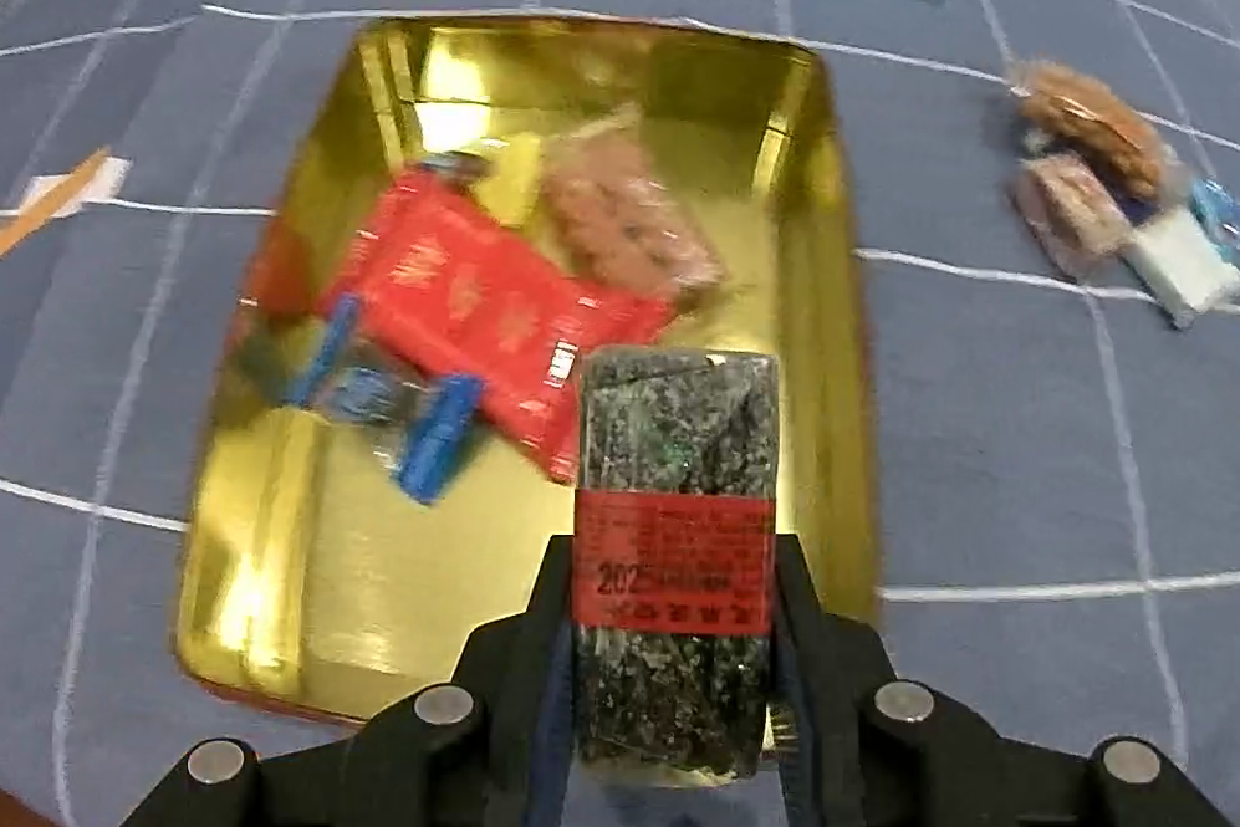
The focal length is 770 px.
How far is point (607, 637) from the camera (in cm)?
9.5
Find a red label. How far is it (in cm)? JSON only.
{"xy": [682, 565], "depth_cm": 9.5}
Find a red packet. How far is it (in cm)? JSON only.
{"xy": [454, 290], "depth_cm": 23.0}
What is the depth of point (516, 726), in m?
0.07
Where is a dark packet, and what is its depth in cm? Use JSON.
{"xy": [675, 486], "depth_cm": 9.8}
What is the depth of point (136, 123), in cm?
27.1
